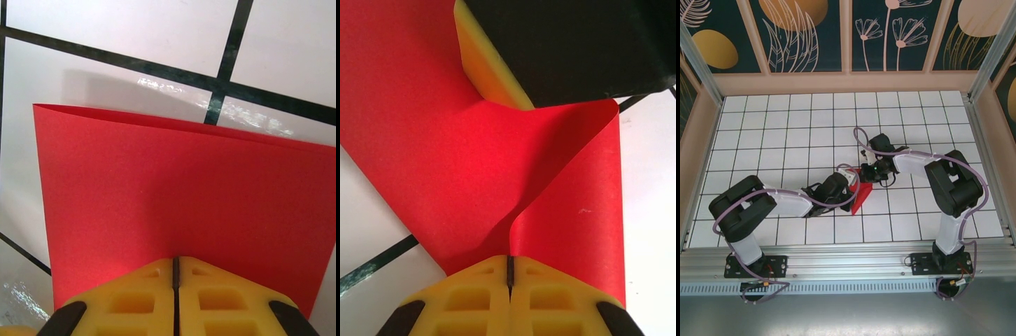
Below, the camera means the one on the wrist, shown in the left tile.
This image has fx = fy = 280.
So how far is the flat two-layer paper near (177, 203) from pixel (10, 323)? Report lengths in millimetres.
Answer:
143
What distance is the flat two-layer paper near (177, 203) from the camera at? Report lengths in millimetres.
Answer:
85
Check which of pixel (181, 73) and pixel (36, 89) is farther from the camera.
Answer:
pixel (36, 89)
